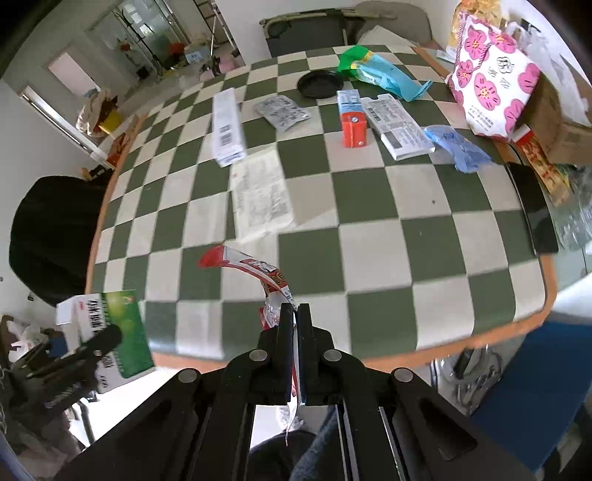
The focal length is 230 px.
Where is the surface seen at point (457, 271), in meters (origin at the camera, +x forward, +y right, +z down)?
(0.210, 0.181, 0.025)

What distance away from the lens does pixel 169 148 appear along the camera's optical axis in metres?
0.39

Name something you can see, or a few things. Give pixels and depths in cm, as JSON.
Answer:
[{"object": "orange carton", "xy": [353, 123], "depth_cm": 25.6}, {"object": "black lid", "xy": [319, 83], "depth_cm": 35.3}, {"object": "foil pack", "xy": [282, 110], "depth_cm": 34.3}, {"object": "long white box", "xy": [227, 125], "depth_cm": 32.1}, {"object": "flat white box", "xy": [398, 125], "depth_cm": 28.4}, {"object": "paper sheet", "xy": [261, 194], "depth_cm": 29.1}]

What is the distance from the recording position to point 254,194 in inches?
11.57

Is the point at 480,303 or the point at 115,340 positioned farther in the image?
the point at 480,303

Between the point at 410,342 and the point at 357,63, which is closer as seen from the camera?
the point at 410,342

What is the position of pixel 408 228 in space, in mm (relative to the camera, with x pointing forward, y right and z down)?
(238, 128, -24)

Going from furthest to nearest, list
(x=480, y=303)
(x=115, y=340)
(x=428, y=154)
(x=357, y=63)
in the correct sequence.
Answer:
(x=357, y=63)
(x=428, y=154)
(x=480, y=303)
(x=115, y=340)

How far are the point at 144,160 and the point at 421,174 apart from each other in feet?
1.78

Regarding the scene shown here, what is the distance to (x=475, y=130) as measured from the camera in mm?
257

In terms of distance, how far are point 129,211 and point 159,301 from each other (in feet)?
0.72

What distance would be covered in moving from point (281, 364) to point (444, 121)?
0.42 metres

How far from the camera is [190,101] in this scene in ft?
1.49

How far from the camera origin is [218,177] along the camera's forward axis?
32.4 cm

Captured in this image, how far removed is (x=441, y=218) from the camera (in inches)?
9.17

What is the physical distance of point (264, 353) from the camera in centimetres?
7.6

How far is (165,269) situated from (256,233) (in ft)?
0.49

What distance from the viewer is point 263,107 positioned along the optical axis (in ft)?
1.17
